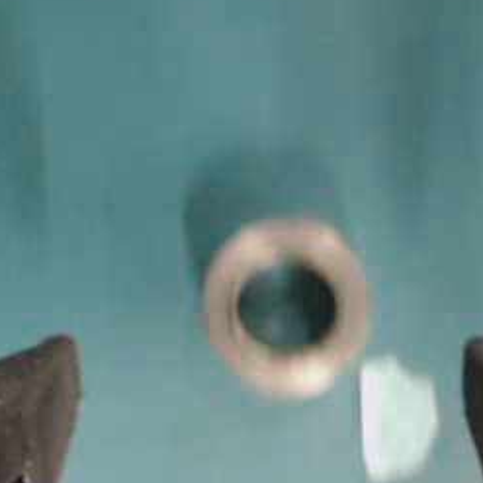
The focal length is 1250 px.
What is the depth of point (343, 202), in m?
0.190
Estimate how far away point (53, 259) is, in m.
0.191
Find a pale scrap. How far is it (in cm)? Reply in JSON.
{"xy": [394, 419], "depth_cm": 19.5}
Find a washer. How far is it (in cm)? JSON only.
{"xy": [286, 306], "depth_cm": 18.5}
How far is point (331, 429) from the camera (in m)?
0.195
